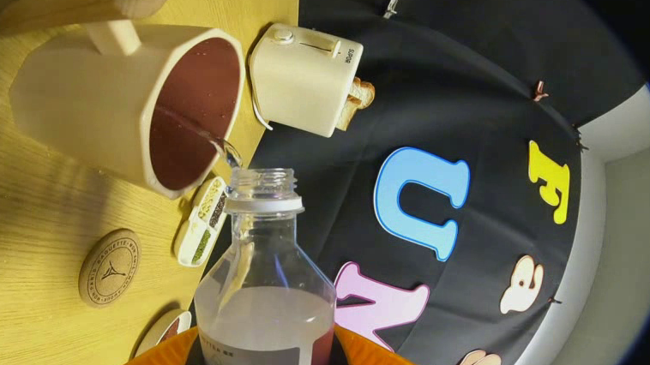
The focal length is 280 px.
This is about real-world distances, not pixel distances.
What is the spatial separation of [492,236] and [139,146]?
942mm

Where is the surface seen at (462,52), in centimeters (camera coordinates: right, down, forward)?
(56.5, -59.0, 89.4)

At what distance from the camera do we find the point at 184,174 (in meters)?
0.115

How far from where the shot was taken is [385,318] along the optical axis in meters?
0.654

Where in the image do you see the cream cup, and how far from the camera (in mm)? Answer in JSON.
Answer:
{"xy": [127, 101], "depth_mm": 66}

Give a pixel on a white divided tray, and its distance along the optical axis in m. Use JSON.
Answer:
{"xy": [203, 221], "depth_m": 0.350}

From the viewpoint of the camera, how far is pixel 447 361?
65.3cm

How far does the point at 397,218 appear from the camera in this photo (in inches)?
28.59

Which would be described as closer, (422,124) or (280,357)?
(280,357)

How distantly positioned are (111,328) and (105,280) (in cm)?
8.4

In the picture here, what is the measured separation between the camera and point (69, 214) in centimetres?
12.8

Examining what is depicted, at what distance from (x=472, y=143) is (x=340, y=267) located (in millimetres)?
624

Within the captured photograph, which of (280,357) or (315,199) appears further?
(315,199)

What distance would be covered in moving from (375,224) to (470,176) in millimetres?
375

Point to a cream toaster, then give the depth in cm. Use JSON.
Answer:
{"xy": [307, 78], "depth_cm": 36.4}

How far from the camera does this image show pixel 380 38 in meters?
0.871

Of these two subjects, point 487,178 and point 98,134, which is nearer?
point 98,134

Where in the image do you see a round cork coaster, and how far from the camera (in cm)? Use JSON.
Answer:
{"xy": [108, 268], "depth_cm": 17.6}

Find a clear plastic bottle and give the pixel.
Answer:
(265, 319)

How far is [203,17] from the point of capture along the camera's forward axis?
21.6 cm

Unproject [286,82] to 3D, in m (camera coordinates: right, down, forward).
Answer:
(-0.049, -0.165, 0.378)

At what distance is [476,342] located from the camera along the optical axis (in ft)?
2.246
